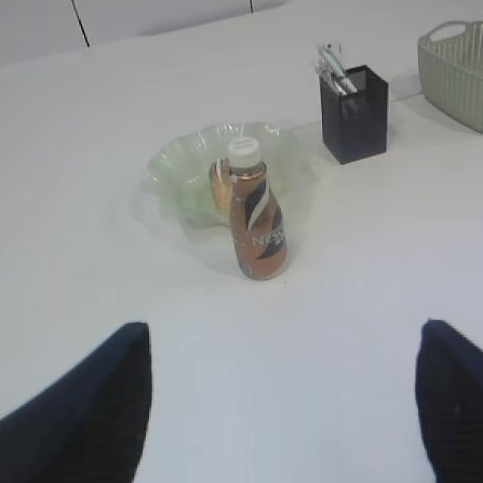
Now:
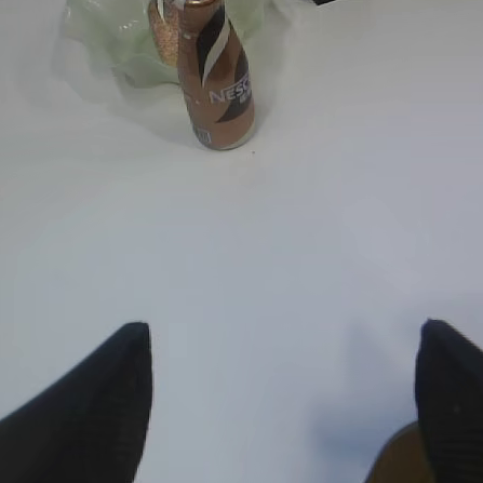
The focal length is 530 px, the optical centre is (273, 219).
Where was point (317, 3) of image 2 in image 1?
[341, 163]
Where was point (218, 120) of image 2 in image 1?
[258, 257]
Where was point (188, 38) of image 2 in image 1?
[238, 200]
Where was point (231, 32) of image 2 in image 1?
[270, 196]
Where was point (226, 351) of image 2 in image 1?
[258, 446]
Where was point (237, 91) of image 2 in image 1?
[273, 236]
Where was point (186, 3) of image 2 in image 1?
[238, 178]
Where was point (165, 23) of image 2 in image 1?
[222, 182]
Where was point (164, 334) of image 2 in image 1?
[209, 430]
